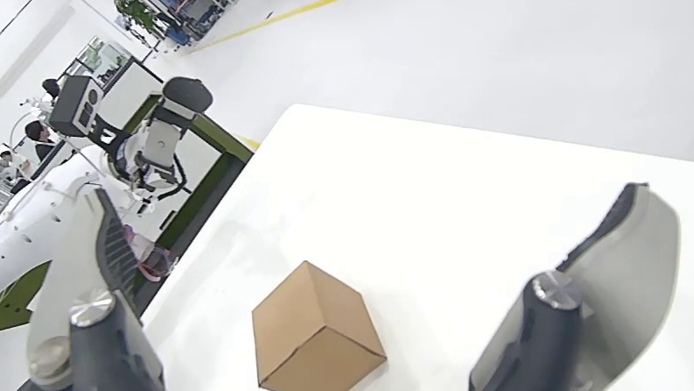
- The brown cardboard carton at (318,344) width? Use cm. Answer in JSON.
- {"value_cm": 12.1}
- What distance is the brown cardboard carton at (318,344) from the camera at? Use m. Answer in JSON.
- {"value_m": 0.343}
